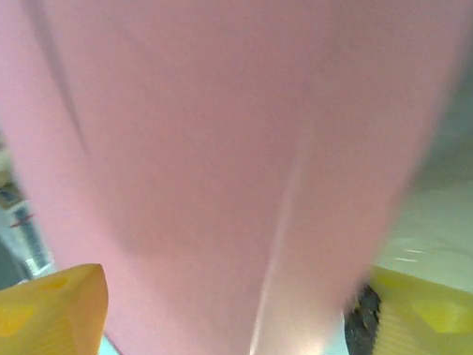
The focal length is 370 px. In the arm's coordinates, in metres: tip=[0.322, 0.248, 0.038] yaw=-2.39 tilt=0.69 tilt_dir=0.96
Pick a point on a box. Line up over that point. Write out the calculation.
Box: at (220, 104)
Going straight down, the gripper lands at: (277, 221)
Offset right in the picture: about -0.020 m
Offset up in the picture: about 0.033 m
Picture right, in the arm's axes = (cos(yaw), sin(yaw)) = (cos(-2.39), sin(-2.39)) = (-0.731, -0.683)
Picture up, in the arm's axes = (-sin(yaw), cos(yaw)) = (0.683, -0.731)
Move = offset right * picture right + offset up * picture up = -0.020 * (-0.731, -0.683) + 0.033 * (0.683, -0.731) = (0.037, -0.010) m
Goal = tip + move = (0.322, 0.248) + (0.037, -0.010) = (0.359, 0.238) m
Distance to move = sqrt(0.037^2 + (-0.010)^2) = 0.038 m
Lined up to begin with (within 0.02 m)? 0.038 >= 0.02, so no
